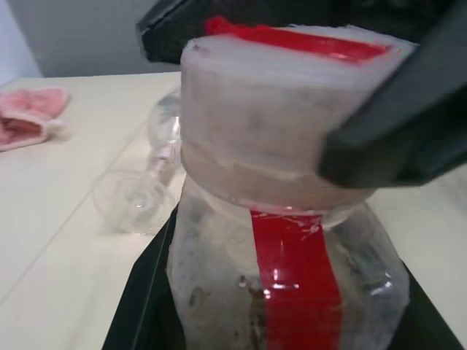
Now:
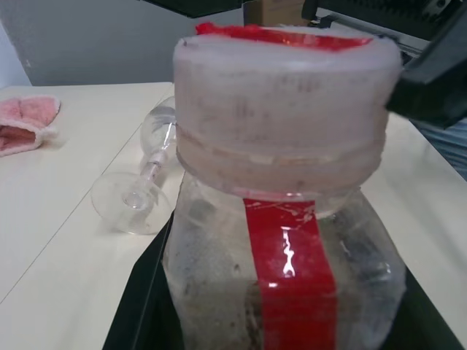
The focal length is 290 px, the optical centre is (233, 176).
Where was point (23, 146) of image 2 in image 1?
[29, 139]
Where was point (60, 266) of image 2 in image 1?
[60, 268]
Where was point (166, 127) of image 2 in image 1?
[174, 119]
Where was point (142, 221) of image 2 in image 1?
[147, 221]
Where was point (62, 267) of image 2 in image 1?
[62, 270]
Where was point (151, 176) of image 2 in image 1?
[157, 173]
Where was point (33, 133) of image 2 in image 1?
[39, 126]
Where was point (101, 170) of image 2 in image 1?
[107, 165]
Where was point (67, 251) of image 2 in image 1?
[68, 253]
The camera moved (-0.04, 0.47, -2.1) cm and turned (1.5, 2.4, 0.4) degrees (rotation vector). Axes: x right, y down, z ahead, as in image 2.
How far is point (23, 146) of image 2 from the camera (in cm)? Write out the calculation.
In image 1: (29, 139)
Lens distortion: small
Without the rotation = (29, 139) rotated by (-1.5, -2.4, -0.4) degrees = (11, 147)
Disparity in x = 11 - 23 = -12 px
Pixels from centre = 11 - 233 = -222 px
Depth = (focal length * move right - pixels from centre * move ahead) / disparity = (290 * (-0.04) - (-222) * (-2.1)) / (-12) = (-11.6 - 466.2) / (-12) = -477.8 / (-12) = 39.8 cm
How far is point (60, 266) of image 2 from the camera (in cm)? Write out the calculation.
In image 1: (60, 268)
Lens distortion: small
Without the rotation = (60, 268) rotated by (-1.5, -2.4, -0.4) degrees = (42, 280)
Disparity in x = 42 - 60 = -18 px
Pixels from centre = 42 - 233 = -191 px
Depth = (focal length * move right - pixels from centre * move ahead) / disparity = (290 * (-0.04) - (-191) * (-2.1)) / (-18) = (-11.6 - 401.1) / (-18) = -412.7 / (-18) = 22.9 cm
